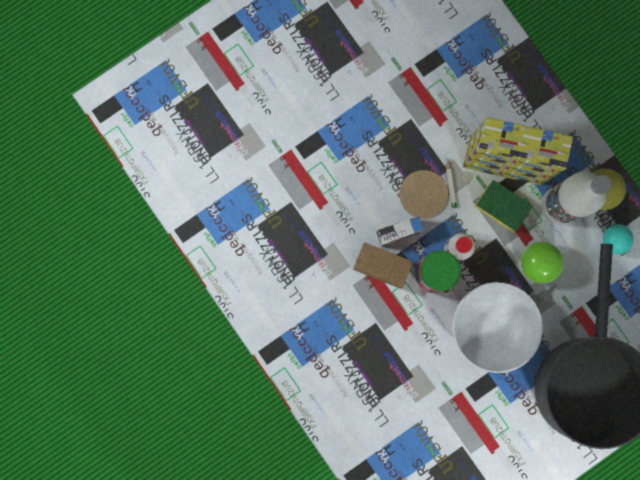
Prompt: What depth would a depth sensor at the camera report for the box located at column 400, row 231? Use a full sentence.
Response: In camera coordinates, the box located at column 400, row 231 has a depth of 2.01 m.

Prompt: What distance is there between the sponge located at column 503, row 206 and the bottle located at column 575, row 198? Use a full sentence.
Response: The real-world distance between the sponge located at column 503, row 206 and the bottle located at column 575, row 198 is approximately 0.21 m.

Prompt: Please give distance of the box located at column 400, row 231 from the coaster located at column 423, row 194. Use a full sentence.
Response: From the box located at column 400, row 231 to the coaster located at column 423, row 194 it is 0.11 m.

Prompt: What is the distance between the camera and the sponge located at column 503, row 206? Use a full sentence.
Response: Looking through the camera, the sponge located at column 503, row 206 is about 2.06 m away.

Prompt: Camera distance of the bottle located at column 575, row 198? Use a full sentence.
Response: The scene depth at the bottle located at column 575, row 198 is 1.88 m.

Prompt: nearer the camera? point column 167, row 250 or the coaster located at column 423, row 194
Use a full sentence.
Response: Of point column 167, row 250 and the coaster located at column 423, row 194, the lower depth value goes to the coaster located at column 423, row 194.

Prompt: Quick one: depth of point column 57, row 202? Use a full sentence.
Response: The distance between the lens and point column 57, row 202 is 2.71 m.

